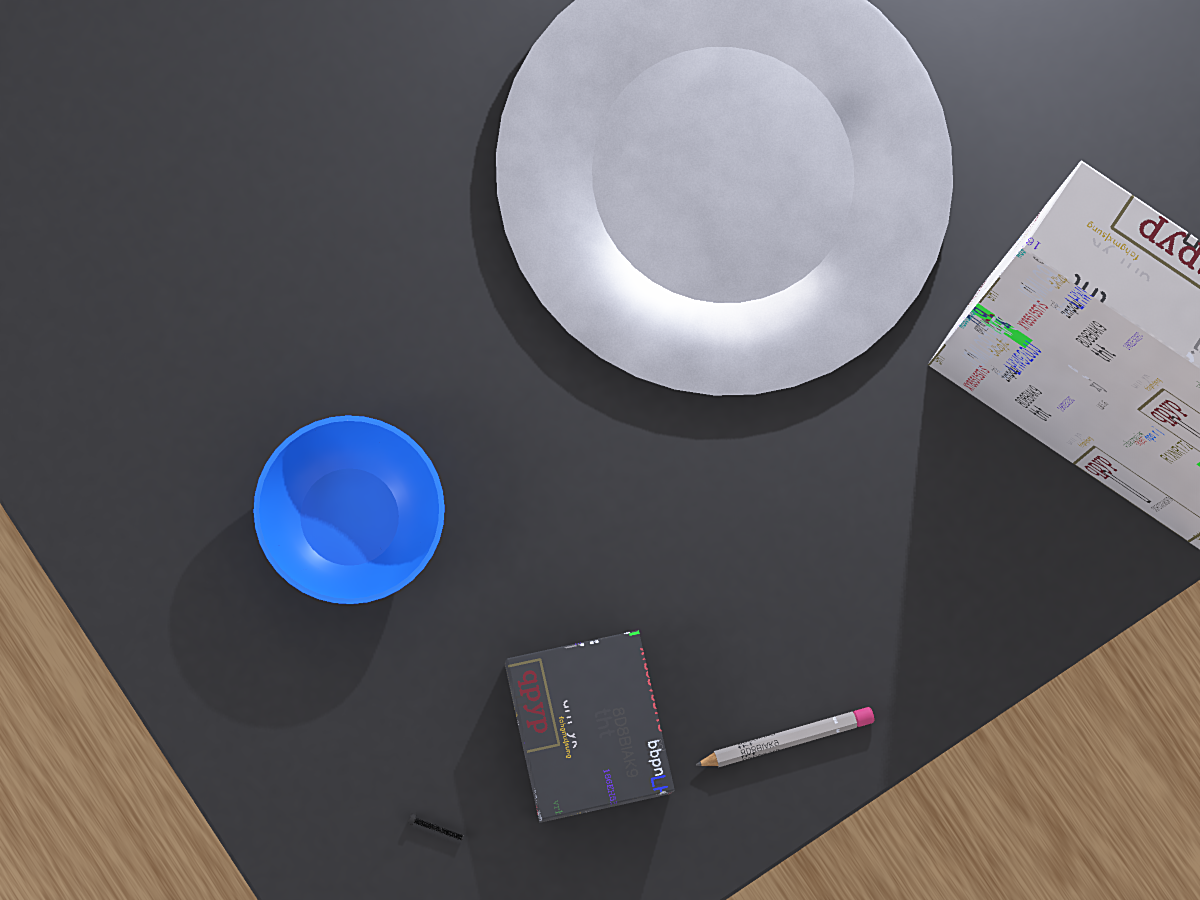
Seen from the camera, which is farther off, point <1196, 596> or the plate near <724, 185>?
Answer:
point <1196, 596>
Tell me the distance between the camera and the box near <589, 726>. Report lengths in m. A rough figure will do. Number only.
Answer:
2.0
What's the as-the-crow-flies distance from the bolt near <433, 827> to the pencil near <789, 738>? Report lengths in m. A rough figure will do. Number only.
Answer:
0.2
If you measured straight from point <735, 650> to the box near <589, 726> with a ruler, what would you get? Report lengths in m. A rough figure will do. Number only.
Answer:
0.1
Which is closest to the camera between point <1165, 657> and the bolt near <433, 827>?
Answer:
bolt near <433, 827>
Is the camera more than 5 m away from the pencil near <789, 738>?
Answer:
no
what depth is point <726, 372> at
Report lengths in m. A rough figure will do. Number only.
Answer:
2.1
